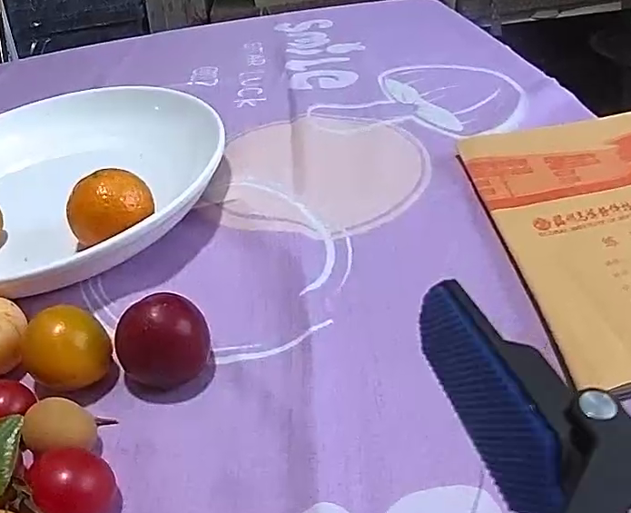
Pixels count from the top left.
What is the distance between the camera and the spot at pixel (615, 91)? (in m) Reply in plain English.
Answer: The spot at pixel (615, 91) sits 1.324 meters from the camera.
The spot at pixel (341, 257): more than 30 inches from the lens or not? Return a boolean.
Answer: False
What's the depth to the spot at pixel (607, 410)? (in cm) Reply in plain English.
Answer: The z-distance from the camera to the spot at pixel (607, 410) is 7.7 centimeters.
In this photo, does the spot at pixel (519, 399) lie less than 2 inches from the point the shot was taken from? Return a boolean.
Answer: False
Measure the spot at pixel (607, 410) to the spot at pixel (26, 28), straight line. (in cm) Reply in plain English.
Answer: From the spot at pixel (607, 410) to the spot at pixel (26, 28) it is 158.5 centimeters.
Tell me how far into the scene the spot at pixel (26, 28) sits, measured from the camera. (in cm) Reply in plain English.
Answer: The range from the camera to the spot at pixel (26, 28) is 127.5 centimeters.
